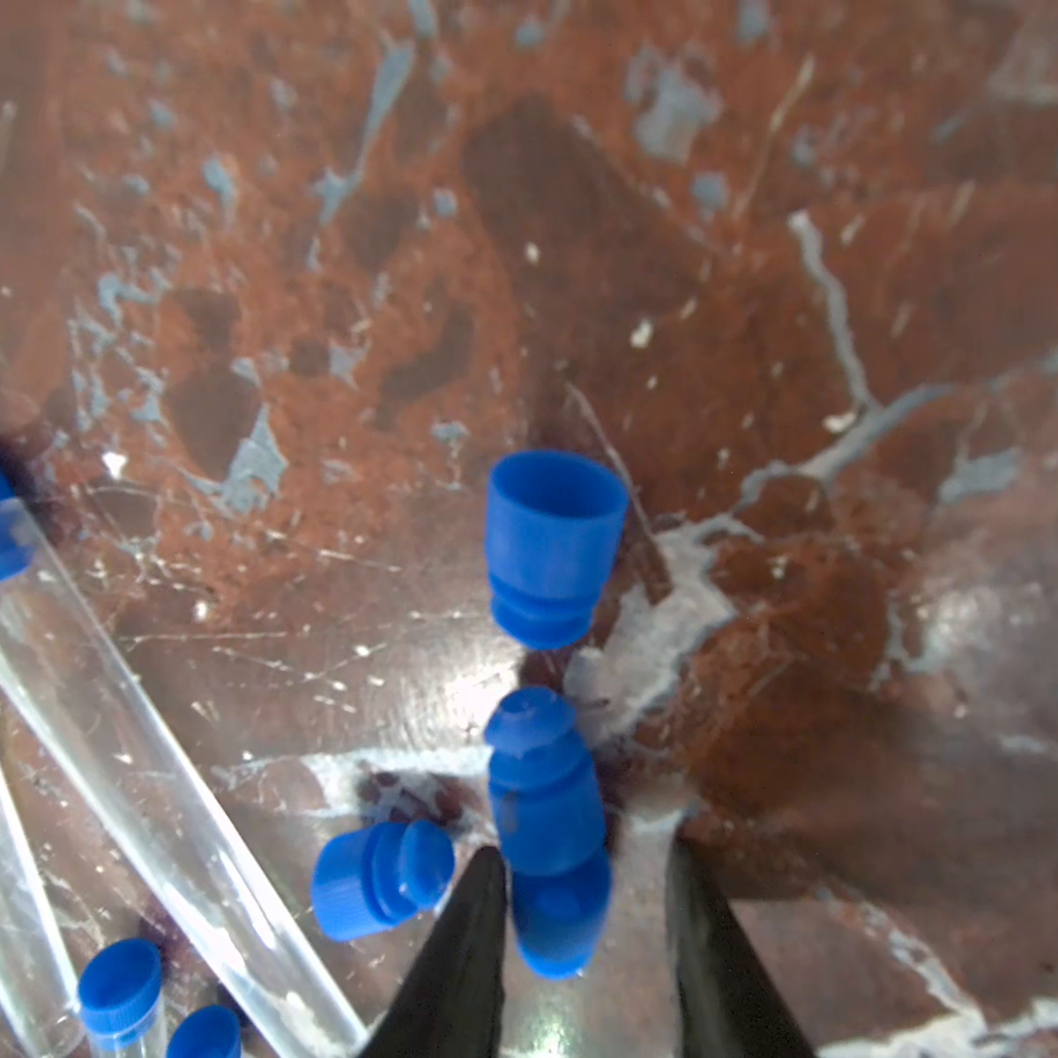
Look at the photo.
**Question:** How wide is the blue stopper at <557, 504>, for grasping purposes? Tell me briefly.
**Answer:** The width of the blue stopper at <557, 504> is 0.6 inches.

